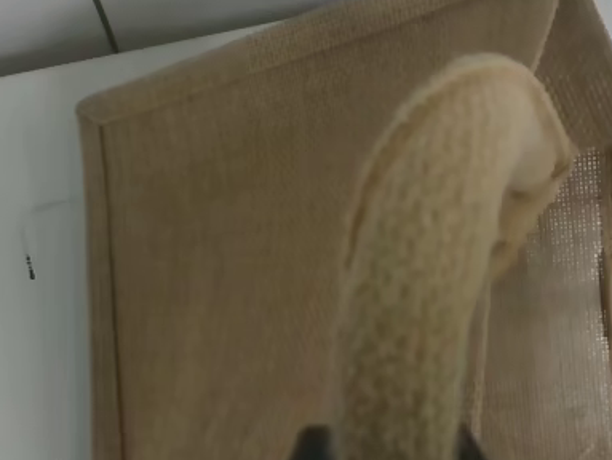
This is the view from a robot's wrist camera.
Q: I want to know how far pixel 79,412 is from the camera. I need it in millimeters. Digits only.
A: 486
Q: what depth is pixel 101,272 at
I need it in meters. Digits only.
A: 0.47
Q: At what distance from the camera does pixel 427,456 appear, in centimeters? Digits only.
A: 9
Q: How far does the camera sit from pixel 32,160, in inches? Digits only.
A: 20
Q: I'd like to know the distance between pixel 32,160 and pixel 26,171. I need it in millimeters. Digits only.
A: 7
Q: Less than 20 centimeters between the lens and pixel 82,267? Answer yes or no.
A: no
